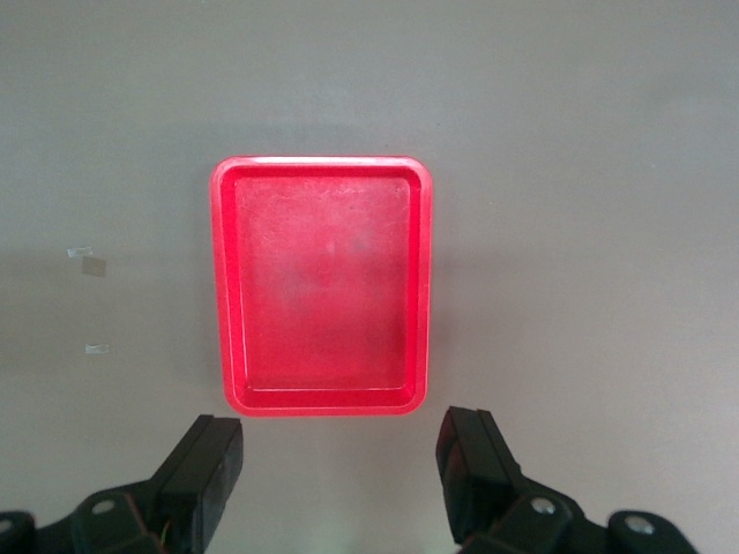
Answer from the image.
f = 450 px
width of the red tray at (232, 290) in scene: 264mm
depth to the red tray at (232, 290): 561mm
